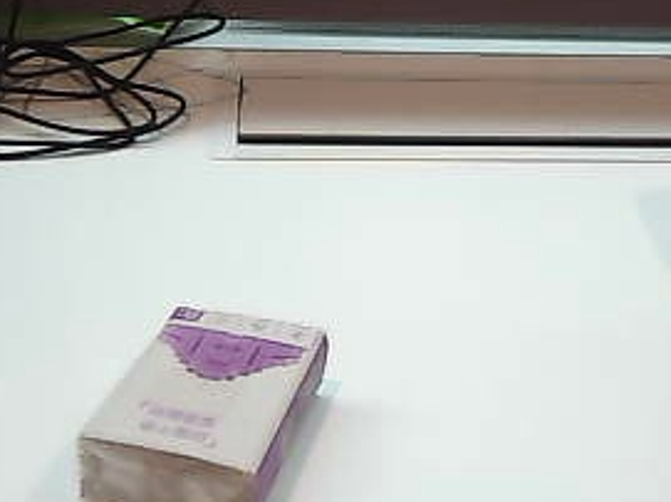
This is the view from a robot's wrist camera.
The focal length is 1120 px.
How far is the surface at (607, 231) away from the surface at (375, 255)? roughly 11.1 centimeters
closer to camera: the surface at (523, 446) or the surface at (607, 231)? the surface at (523, 446)
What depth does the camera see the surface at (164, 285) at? roughly 45.4 centimeters
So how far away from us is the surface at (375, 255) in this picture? roughly 47.8 centimeters
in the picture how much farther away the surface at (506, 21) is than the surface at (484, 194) roughly 15.1 centimeters
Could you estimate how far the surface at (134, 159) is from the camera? roughly 55.5 centimeters
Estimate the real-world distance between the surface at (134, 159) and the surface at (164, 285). roughly 12.1 centimeters
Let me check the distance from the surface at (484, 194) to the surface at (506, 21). roughly 19.3 centimeters
